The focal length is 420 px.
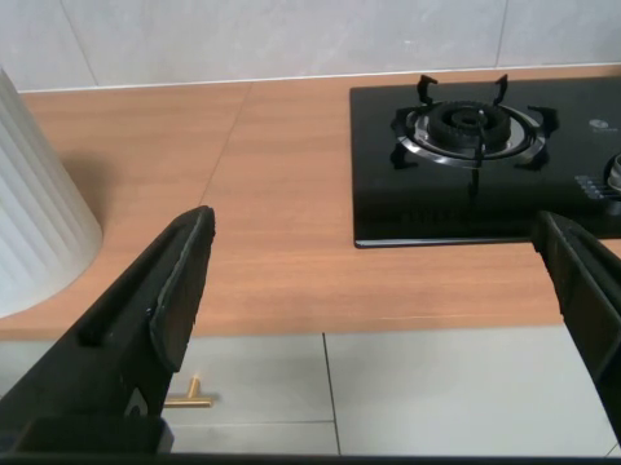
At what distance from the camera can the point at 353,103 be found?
66.1 centimetres

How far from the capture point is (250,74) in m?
0.817

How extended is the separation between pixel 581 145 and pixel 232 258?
0.468 metres

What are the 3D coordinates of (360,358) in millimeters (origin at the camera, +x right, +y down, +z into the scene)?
(52, 129, 431)

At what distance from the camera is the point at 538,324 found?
0.366m

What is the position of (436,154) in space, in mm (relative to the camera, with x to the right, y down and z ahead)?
(164, -101, 537)

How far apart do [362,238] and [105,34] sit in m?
0.663

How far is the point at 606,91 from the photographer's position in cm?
64.2

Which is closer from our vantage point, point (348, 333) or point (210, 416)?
point (348, 333)

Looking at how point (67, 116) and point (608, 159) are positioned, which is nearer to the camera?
point (608, 159)

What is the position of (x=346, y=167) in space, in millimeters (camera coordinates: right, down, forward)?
(46, -83, 539)

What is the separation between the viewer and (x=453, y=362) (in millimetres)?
424

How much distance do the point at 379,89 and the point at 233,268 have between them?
0.427 metres

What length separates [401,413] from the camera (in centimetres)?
52.0

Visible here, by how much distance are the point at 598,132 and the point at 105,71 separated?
0.854 metres

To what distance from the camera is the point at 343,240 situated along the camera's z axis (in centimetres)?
43.8

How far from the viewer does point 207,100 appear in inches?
28.53

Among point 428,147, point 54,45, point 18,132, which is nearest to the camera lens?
point 18,132

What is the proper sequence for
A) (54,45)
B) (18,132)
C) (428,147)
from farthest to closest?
(54,45) > (428,147) > (18,132)

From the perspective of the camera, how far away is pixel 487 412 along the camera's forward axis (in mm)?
505

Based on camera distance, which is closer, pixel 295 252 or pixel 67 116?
pixel 295 252

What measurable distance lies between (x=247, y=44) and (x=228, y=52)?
0.040m

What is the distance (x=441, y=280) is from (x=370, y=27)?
0.554 metres
